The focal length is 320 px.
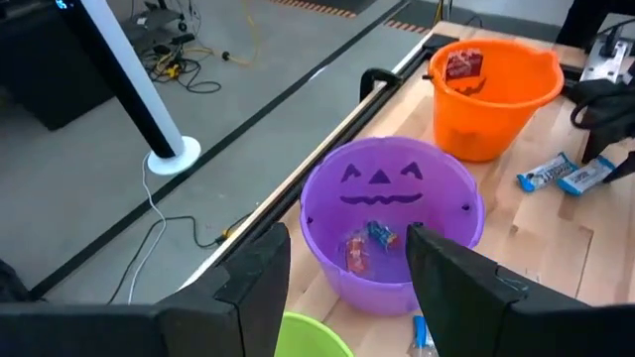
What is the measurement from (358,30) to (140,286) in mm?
2303

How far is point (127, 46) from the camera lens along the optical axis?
1352 mm

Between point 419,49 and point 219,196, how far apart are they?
3.981ft

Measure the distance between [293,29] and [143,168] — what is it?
1674 millimetres

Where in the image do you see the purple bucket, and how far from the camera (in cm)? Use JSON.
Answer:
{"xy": [392, 223], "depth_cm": 43.3}

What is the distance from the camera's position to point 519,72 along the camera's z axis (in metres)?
0.474

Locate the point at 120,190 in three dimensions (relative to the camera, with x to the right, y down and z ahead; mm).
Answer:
(-1063, 50, 1697)

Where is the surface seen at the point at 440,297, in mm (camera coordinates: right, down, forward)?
(31, 30, 82)

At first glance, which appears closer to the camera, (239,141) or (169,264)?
(169,264)

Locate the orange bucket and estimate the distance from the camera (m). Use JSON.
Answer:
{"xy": [491, 83], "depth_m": 0.513}

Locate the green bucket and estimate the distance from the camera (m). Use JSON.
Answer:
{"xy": [313, 340], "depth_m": 0.277}

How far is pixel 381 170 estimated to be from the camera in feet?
1.306

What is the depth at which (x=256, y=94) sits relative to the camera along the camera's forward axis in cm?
213.6

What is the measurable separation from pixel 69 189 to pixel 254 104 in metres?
1.139

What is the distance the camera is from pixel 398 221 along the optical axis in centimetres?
43.0

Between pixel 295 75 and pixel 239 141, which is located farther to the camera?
pixel 295 75

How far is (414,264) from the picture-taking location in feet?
0.323

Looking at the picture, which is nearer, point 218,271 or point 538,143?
point 218,271

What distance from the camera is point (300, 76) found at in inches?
87.14

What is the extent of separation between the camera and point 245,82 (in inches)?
88.04
